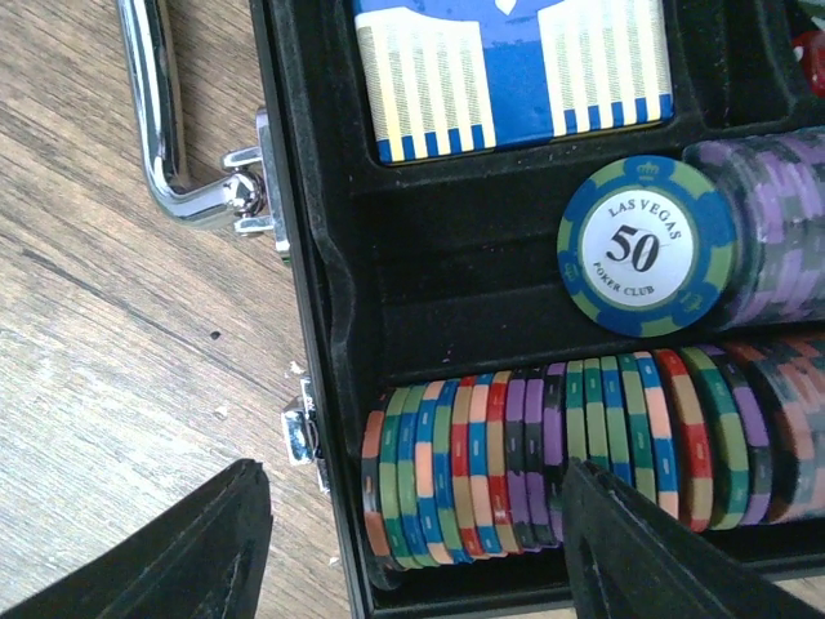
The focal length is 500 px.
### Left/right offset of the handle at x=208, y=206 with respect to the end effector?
Left: 1.9 inches

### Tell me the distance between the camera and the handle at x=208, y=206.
4.6 inches

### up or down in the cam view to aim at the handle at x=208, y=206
Up

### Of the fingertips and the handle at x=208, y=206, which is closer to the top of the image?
The handle at x=208, y=206

